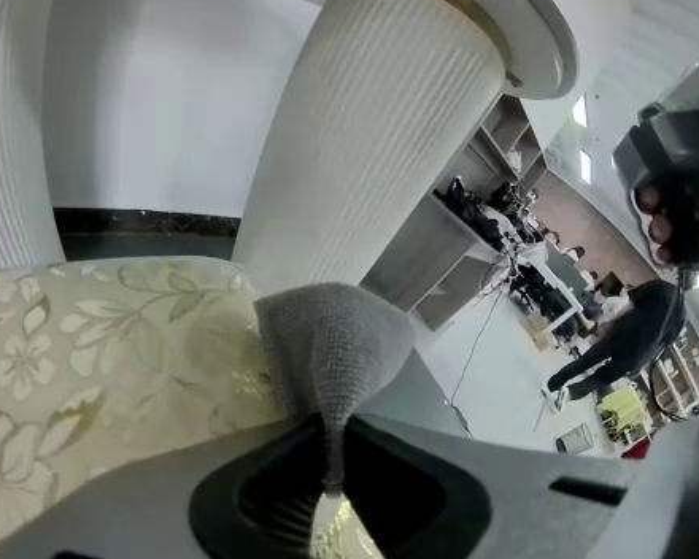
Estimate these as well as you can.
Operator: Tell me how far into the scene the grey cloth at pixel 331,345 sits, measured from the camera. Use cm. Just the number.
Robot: 10
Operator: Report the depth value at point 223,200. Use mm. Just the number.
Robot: 680
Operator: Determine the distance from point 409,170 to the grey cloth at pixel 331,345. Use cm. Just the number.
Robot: 30
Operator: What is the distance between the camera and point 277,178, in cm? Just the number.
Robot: 34
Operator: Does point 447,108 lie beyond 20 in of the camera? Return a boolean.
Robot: false
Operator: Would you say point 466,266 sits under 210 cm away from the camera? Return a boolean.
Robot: true
